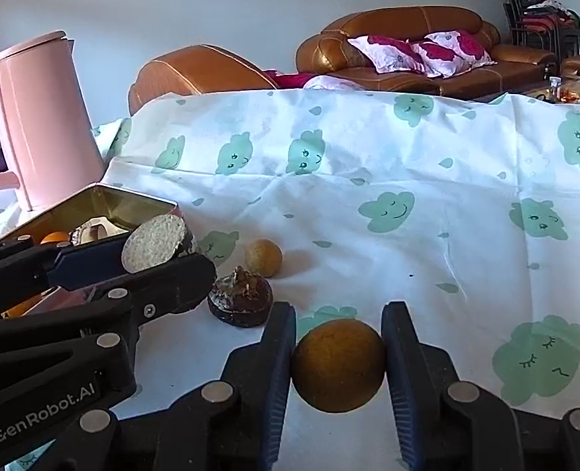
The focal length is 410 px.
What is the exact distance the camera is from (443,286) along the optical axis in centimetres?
23.6

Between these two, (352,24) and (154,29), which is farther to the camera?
(352,24)

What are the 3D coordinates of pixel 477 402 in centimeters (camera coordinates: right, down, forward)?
(3.6, 3.4, 7.0)

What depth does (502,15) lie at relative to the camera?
343.6 centimetres

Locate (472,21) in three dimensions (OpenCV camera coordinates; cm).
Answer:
(158.7, -190.2, 298.8)

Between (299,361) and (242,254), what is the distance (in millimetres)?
201

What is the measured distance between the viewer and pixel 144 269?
146 mm

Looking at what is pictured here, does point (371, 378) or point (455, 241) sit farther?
point (455, 241)

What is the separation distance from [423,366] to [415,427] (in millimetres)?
19

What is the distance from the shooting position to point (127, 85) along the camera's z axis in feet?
7.39

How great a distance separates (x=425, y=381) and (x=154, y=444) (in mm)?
58

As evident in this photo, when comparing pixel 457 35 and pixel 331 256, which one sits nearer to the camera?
pixel 331 256

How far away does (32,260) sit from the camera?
15.1 cm

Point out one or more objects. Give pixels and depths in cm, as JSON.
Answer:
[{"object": "brownish-orange round fruit", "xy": [337, 365], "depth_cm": 10.2}, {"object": "small yellow-brown fruit", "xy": [262, 257], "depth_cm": 27.3}]

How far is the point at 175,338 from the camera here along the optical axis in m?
0.24

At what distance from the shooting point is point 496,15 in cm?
343.2

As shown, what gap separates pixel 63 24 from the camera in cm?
189.3

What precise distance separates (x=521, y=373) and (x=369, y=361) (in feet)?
0.38
